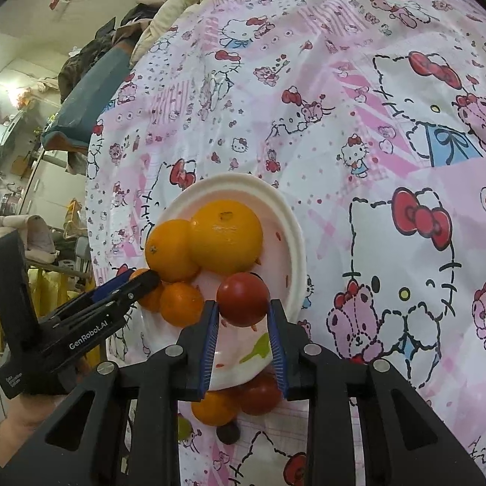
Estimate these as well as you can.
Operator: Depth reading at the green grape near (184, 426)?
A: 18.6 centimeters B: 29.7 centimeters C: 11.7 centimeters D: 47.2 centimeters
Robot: A
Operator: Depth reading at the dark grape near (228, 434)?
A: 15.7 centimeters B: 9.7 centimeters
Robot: A
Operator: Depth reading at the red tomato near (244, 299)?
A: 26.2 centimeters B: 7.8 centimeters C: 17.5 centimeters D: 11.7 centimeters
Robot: D
